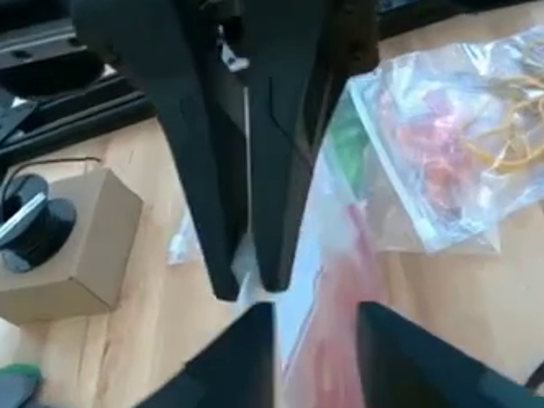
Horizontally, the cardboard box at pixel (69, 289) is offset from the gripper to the left.
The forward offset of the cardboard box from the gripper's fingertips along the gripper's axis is twenty-five centimetres.
